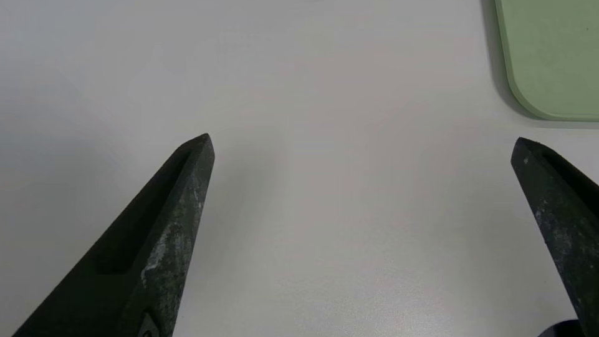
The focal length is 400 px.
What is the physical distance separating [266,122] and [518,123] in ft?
0.61

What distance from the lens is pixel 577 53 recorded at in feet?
1.01

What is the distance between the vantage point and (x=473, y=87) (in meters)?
0.29

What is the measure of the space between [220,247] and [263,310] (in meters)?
0.05

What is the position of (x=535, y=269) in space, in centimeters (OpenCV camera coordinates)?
(16.1, 6.9, 26.2)

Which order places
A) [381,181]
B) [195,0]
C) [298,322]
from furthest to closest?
[195,0] > [381,181] > [298,322]

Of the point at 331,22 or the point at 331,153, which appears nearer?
the point at 331,153

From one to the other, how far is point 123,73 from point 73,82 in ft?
0.10

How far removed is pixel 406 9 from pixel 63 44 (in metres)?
0.24

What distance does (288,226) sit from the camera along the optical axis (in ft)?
0.84

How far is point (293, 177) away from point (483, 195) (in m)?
0.13

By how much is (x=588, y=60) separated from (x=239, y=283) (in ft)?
1.05

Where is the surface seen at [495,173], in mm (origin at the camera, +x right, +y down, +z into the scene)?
(141, 4, 278)

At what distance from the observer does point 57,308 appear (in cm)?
7.2

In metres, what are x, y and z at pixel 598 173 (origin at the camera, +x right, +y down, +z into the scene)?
(0.227, 0.004, 0.284)

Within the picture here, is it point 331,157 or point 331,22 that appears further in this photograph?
point 331,22

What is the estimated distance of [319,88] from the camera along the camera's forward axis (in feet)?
0.93

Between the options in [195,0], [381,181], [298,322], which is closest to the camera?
[298,322]

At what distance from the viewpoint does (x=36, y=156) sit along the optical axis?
10.10 inches

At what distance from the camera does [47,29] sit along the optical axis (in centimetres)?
27.8

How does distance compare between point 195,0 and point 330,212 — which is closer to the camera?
point 330,212

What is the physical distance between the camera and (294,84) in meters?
0.28

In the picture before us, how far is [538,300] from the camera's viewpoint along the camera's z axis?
0.842ft
